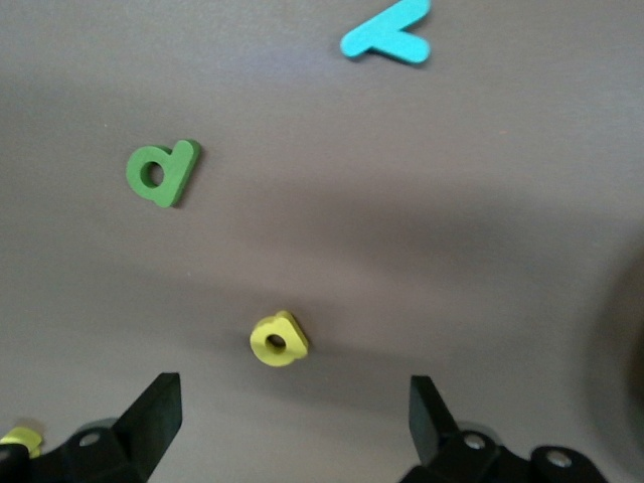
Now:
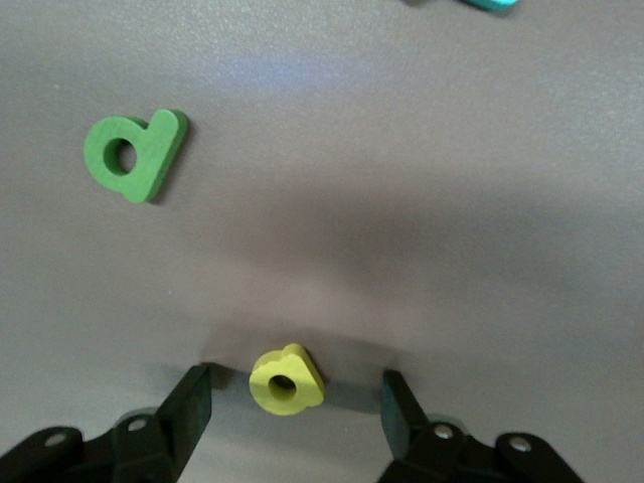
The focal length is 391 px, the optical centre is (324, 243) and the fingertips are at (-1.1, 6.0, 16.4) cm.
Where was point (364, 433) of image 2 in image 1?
[341, 380]
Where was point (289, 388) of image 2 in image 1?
[281, 344]
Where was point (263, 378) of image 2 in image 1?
[260, 337]
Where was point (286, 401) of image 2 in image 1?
[278, 355]
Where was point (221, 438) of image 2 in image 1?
[230, 386]
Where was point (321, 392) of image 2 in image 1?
[305, 348]
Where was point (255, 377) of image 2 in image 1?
[254, 336]
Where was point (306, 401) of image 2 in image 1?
[294, 355]
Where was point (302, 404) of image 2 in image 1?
[291, 357]
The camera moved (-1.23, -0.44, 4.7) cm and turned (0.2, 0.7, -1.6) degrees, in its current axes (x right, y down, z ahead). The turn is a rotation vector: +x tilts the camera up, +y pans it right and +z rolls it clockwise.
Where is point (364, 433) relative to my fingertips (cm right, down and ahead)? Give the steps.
Match in image 1: (341, 380)
Lens distortion: small
With the camera's turn undone = (341, 380) rotated by (-0.2, -0.7, 1.6) degrees = (332, 382)
Parallax in y = 382 - 433 = -51 px
Pixels from centre = 382 - 243 = 139 px
Depth = (focal length * move down - pixels from centre * move ahead) / parallax = (391 * (-0.44) - 139 * 4.7) / (-51) = (-172.04 - 653.3) / (-51) = -825.34 / (-51) = 16.2 cm
Right of the camera = (x - centre x) * depth / focal length = (364 - 324) * 16.2 / 391 = 1.7 cm
Down from the camera = (y - centre y) * depth / focal length = (433 - 243) * 16.2 / 391 = 7.9 cm
From the fingertips = (right, down, depth) - fingertips = (1.7, 7.9, 16.2) - (-1.1, 6.0, 16.4) = (2.8, 1.9, -0.2) cm
Between the fingers? no
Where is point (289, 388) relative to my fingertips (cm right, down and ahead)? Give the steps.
Match in image 1: (281, 344)
Lens distortion: small
With the camera's turn undone = (281, 344) rotated by (-0.2, -0.7, 1.6) degrees = (273, 344)
Parallax in y = 344 - 388 = -44 px
Pixels from centre = 344 - 243 = 101 px
Depth = (focal length * move down - pixels from centre * move ahead) / parallax = (391 * (-0.44) - 101 * 4.7) / (-44) = (-172.04 - 474.7) / (-44) = -646.74 / (-44) = 14.7 cm
Right of the camera = (x - centre x) * depth / focal length = (289 - 324) * 14.7 / 391 = -1.3 cm
Down from the camera = (y - centre y) * depth / focal length = (388 - 243) * 14.7 / 391 = 5.5 cm
From the fingertips = (right, down, depth) - fingertips = (-1.3, 5.5, 14.7) - (-1.1, 6.0, 16.4) = (-0.2, -0.5, -1.7) cm
Between the fingers? yes
